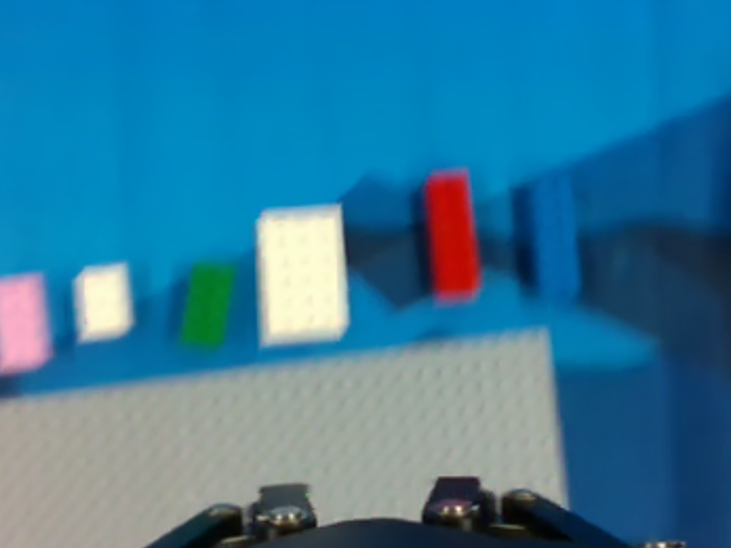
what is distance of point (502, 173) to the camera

It's roughly 0.389 metres from the lens.

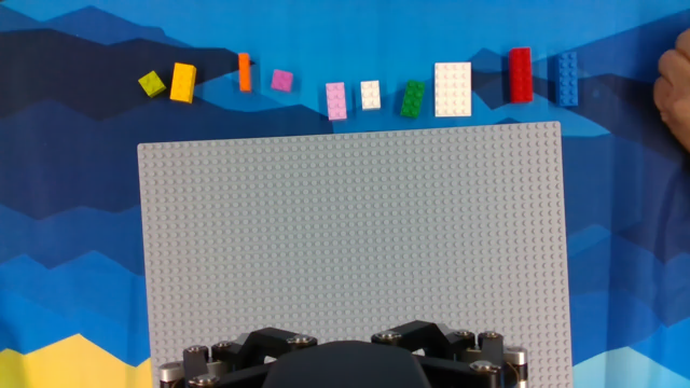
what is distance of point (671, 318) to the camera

It's roughly 0.456 metres from the lens.

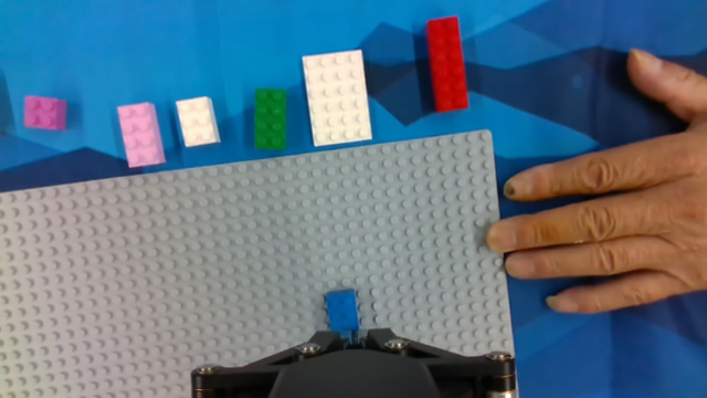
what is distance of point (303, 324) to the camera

It's roughly 0.285 metres from the lens.

